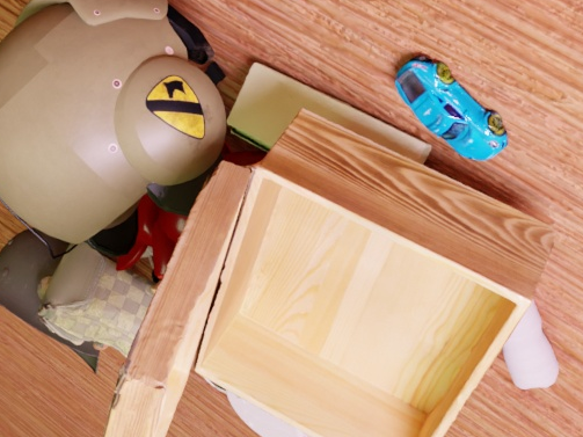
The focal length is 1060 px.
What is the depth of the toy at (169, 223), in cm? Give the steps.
Edges: (236, 137), (124, 269)
Real size across the line of sight ≈ 18.2 cm
Size in the image = sqrt((236 - 124)^2 + (269 - 137)^2) = 173 px
Distance = focal length * real size / size in the image = 1060 * 18.2 / 173 = 111.5 cm
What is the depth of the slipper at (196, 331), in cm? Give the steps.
Edges: (220, 258), (224, 393)
Real size across the line of sight ≈ 17.8 cm
Size in the image = sqrt((224 - 220)^2 + (393 - 258)^2) = 135 px
Distance = focal length * real size / size in the image = 1060 * 17.8 / 135 = 139.8 cm
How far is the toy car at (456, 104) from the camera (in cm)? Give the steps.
Edges: (402, 65), (498, 153)
Real size across the line of sight ≈ 10.6 cm
Size in the image = sqrt((498 - 402)^2 + (153 - 65)^2) = 130 px
Distance = focal length * real size / size in the image = 1060 * 10.6 / 130 = 86.4 cm
